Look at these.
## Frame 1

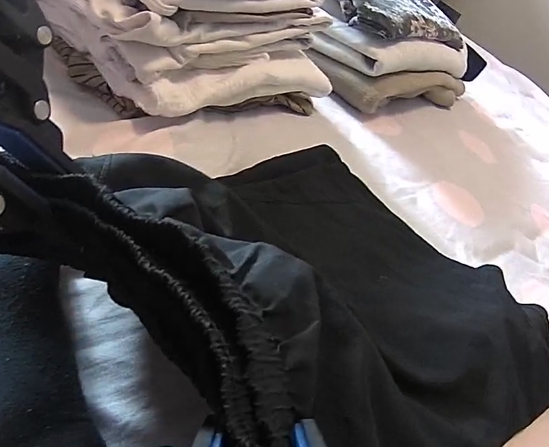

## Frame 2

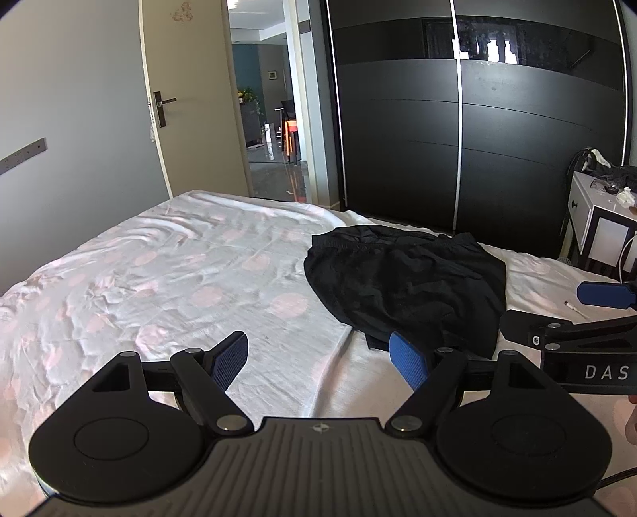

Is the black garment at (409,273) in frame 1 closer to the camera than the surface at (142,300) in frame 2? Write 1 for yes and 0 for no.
1
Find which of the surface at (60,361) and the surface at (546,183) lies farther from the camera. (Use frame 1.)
the surface at (546,183)
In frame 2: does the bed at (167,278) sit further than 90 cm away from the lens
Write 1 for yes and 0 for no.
0
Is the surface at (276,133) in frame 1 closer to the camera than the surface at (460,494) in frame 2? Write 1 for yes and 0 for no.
0
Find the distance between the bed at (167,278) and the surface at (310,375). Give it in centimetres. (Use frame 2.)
around 45.5 cm
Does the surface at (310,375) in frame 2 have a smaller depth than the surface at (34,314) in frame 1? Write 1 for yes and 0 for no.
0
